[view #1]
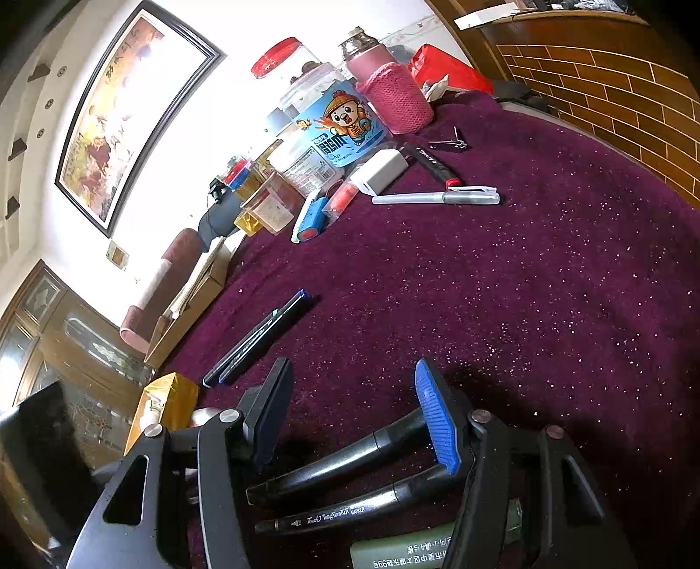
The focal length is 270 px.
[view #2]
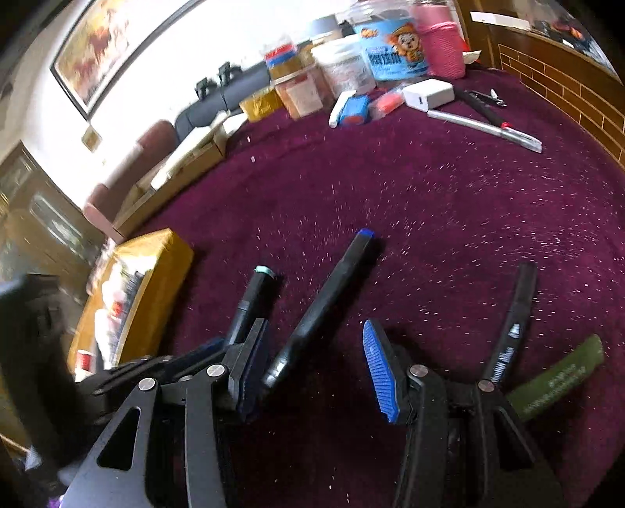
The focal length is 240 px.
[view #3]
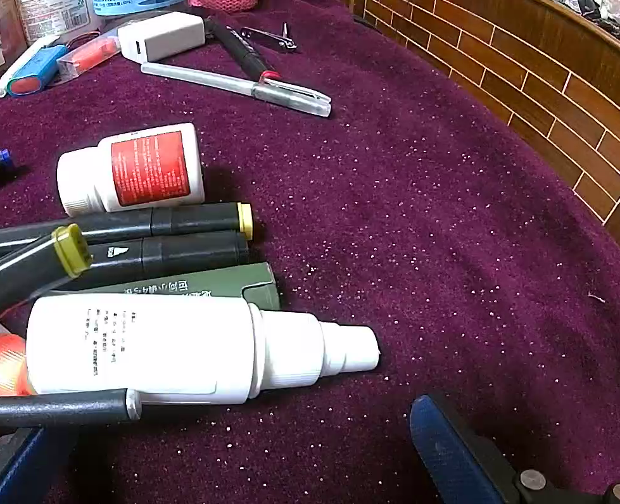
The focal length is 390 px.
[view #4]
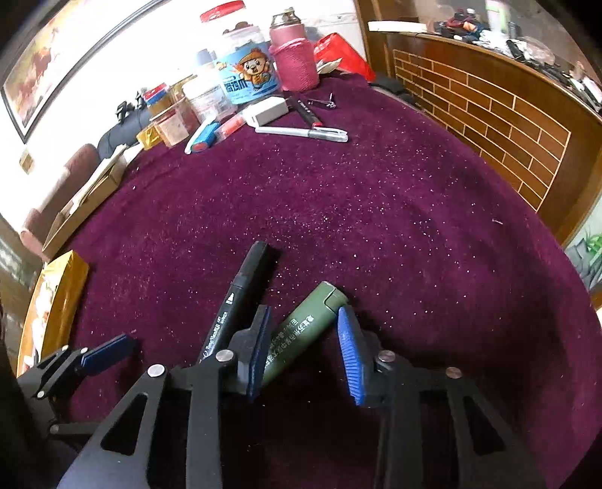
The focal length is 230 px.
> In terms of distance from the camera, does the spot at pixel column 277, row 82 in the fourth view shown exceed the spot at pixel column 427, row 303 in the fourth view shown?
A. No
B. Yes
B. Yes
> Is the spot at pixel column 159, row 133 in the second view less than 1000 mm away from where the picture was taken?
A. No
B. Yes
A. No
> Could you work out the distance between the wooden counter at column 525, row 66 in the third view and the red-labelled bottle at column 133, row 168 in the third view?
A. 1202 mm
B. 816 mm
B. 816 mm
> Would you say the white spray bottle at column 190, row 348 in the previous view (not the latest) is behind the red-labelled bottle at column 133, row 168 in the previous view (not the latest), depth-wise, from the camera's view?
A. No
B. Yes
A. No
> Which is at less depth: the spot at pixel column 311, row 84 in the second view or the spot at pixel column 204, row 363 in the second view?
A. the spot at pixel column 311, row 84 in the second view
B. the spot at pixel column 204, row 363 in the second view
B. the spot at pixel column 204, row 363 in the second view
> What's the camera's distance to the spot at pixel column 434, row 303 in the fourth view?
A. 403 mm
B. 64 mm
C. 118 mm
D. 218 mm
C. 118 mm
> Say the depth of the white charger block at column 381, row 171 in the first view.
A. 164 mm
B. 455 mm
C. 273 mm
C. 273 mm
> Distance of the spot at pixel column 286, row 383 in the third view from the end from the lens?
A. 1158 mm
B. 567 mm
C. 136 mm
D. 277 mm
C. 136 mm
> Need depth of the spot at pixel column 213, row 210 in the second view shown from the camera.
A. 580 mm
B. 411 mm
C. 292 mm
C. 292 mm
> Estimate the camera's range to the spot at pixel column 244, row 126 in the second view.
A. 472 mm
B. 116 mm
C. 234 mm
A. 472 mm
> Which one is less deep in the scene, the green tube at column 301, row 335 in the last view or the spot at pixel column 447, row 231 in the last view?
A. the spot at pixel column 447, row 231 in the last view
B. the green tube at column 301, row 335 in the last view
B. the green tube at column 301, row 335 in the last view
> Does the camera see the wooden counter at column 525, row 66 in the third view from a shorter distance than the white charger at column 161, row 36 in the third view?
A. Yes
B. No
B. No
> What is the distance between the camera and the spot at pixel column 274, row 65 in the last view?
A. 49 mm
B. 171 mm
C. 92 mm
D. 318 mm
D. 318 mm
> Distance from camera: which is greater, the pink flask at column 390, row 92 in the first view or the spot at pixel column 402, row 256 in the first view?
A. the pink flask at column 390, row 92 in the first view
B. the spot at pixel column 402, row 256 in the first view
A. the pink flask at column 390, row 92 in the first view
